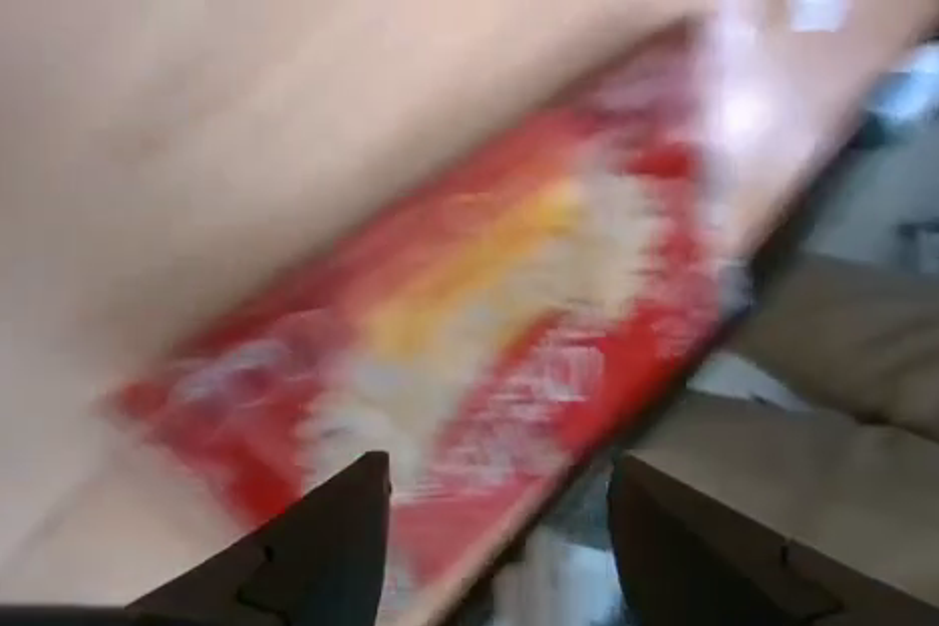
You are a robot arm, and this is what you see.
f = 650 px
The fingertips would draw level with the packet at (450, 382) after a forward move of 6.6 centimetres.
